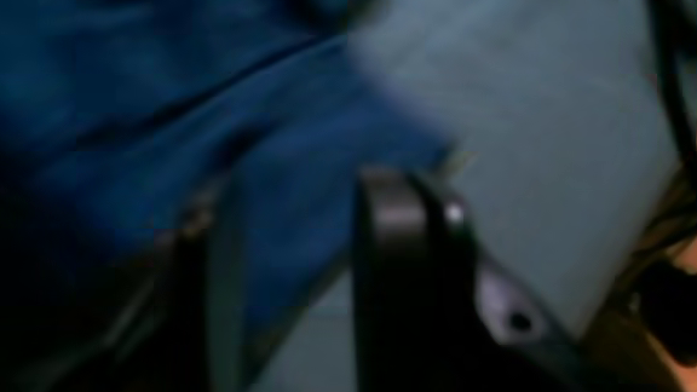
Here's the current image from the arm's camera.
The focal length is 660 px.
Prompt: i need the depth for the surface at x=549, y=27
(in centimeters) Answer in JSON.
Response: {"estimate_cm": 42.9}

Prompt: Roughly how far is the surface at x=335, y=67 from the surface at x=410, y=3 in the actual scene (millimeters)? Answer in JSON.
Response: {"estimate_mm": 82}

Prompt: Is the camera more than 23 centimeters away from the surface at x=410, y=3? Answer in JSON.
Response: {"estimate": true}

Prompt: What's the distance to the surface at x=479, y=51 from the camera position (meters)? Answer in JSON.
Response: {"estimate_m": 0.403}

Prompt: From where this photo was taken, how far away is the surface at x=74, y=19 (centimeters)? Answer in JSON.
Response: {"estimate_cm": 34.0}

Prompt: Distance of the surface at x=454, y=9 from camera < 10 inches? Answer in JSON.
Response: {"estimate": false}

